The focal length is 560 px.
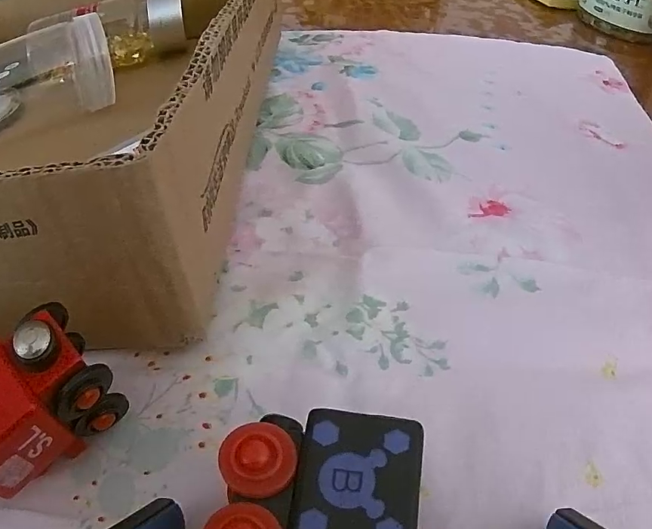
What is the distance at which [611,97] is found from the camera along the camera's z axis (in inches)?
11.84

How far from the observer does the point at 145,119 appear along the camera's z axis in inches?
10.35

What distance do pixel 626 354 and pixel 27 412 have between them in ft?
0.602

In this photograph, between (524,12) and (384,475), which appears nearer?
(384,475)

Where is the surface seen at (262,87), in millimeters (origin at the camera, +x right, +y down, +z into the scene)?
(-32, -91, 276)

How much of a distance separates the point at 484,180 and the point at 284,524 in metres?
0.174

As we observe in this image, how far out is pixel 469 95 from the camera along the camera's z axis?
0.291 m

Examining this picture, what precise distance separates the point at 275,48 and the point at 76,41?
116mm

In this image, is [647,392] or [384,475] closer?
[384,475]

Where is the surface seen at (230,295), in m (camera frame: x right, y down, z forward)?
(-0.033, 0.010, 0.194)

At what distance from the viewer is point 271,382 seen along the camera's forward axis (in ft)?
0.556

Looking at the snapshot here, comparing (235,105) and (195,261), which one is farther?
(235,105)

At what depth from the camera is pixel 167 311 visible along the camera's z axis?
0.160 meters

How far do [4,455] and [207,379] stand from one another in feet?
0.230

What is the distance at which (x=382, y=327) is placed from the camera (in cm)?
18.3

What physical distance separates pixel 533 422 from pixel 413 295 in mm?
60

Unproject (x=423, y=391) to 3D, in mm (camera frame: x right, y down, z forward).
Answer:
(30, 38, 166)

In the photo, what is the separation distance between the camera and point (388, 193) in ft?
0.757

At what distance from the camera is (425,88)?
29.5 cm

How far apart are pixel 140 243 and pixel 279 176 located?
0.361 feet

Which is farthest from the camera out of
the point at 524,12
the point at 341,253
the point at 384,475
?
the point at 524,12

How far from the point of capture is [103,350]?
0.177 meters

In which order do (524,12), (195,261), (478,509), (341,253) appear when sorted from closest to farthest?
(478,509) → (195,261) → (341,253) → (524,12)
